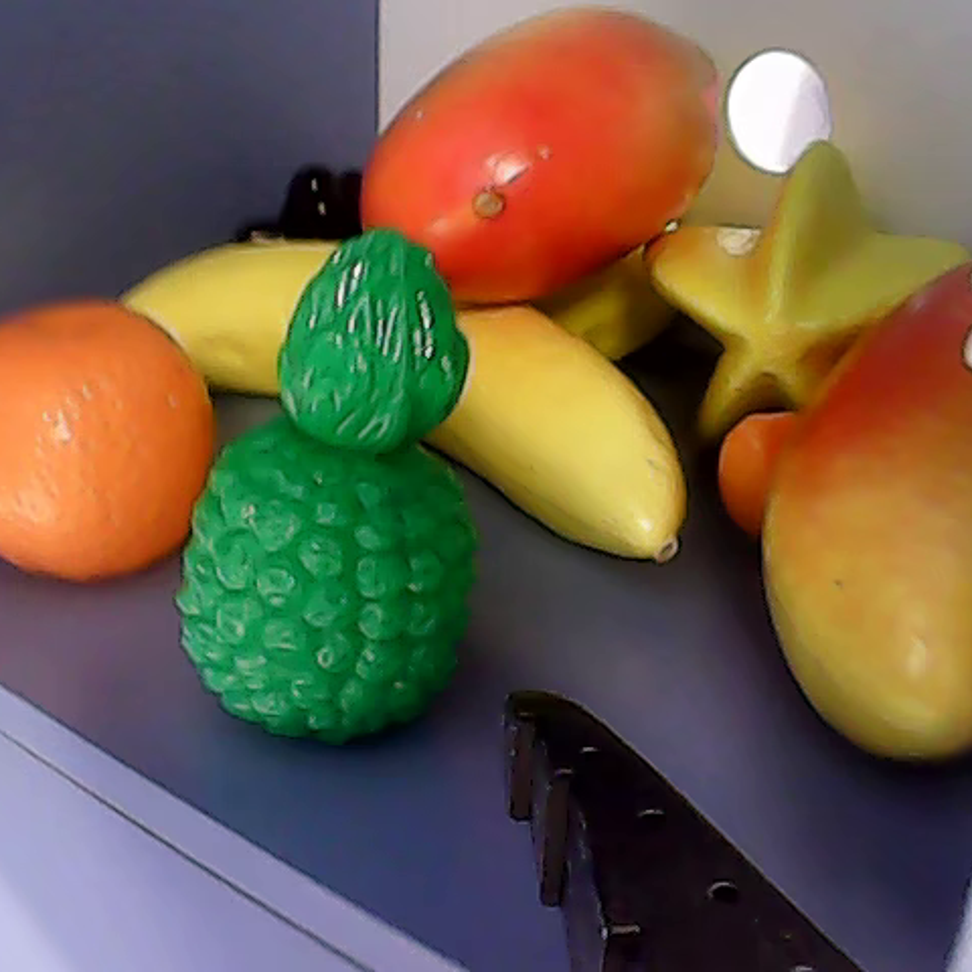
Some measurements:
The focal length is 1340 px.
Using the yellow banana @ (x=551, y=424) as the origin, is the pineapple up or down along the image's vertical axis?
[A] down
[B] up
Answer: [A]
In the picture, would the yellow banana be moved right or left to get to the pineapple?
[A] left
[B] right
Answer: [A]
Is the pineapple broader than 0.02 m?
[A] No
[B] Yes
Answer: [B]
